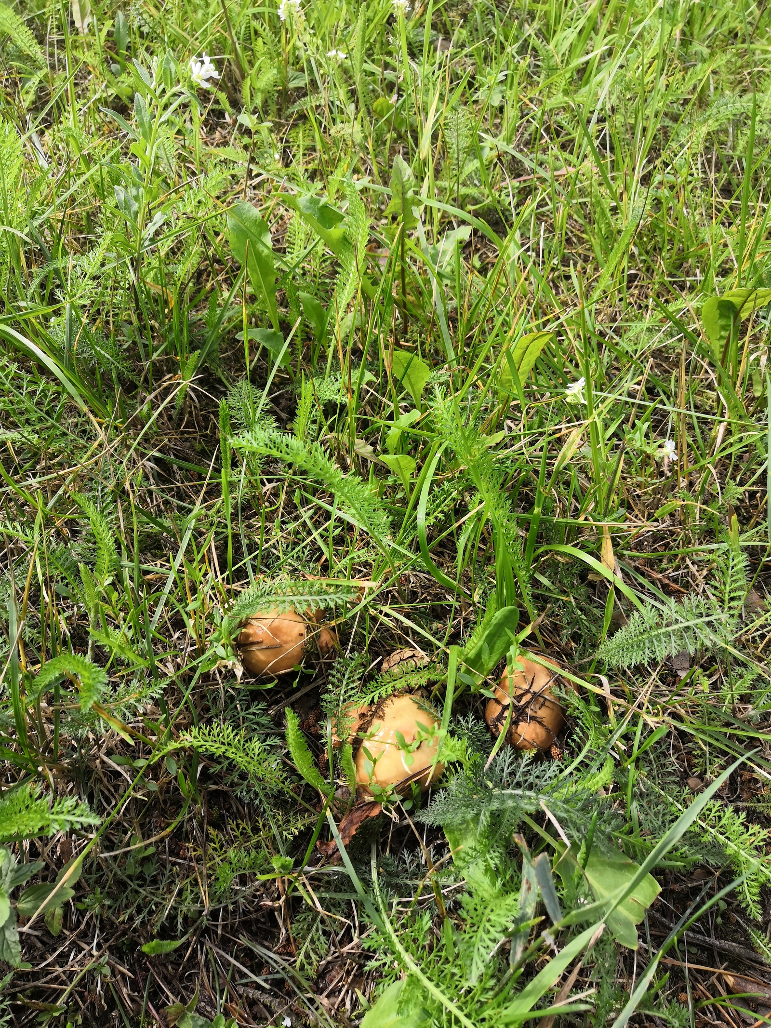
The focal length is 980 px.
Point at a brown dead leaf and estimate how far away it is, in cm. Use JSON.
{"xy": [350, 828], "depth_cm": 57.9}
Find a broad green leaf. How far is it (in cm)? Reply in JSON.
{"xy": [255, 253], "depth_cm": 69.9}
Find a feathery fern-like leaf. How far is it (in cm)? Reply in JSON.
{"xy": [324, 474], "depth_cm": 59.8}
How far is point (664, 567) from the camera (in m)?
0.694
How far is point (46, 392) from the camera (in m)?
0.704
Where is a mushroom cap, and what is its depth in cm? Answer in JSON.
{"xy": [391, 751], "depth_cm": 57.4}
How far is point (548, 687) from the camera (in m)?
0.612
